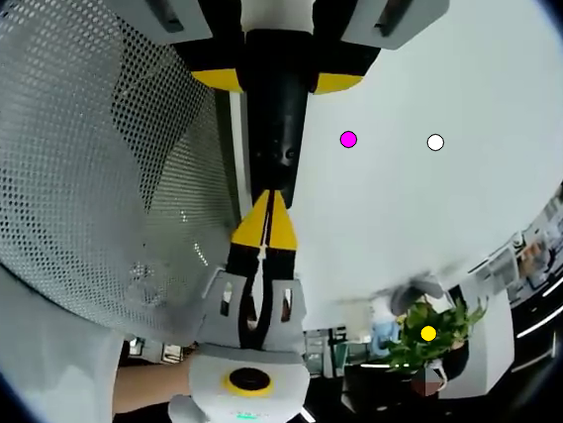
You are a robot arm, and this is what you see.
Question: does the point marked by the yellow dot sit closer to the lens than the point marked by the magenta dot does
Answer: No

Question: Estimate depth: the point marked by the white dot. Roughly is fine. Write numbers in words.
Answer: One hundred fifty-one millimetres

